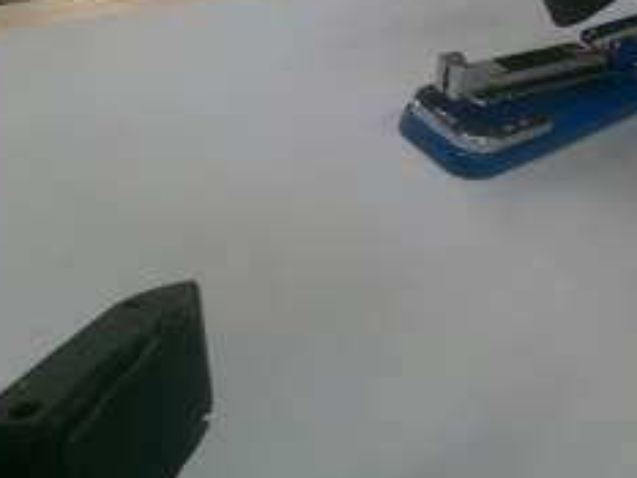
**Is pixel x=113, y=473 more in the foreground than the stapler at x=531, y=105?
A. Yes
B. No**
A

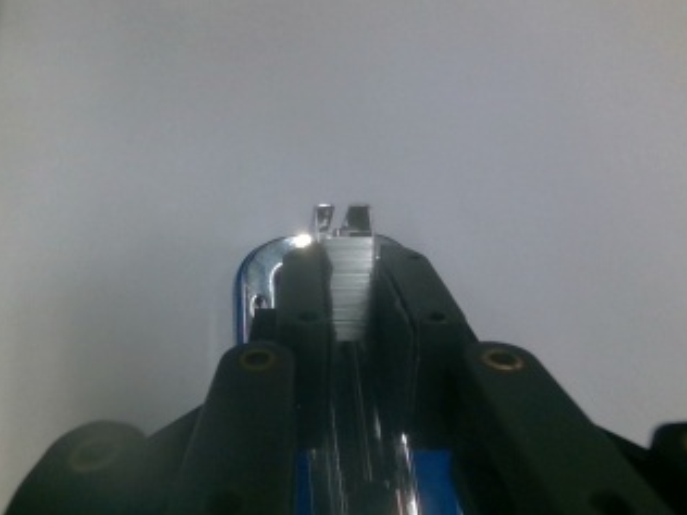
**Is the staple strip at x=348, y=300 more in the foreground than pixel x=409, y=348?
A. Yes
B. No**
B

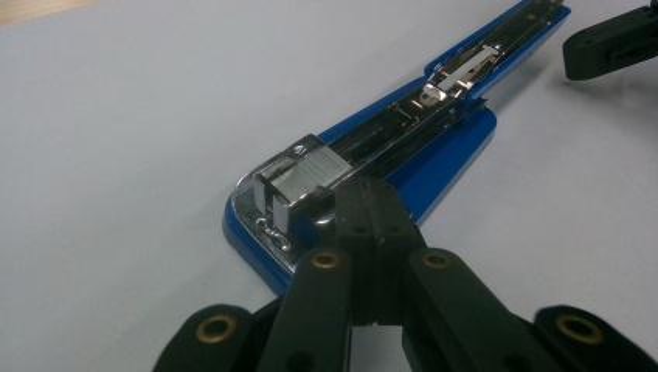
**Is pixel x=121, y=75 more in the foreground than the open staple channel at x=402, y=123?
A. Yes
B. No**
B

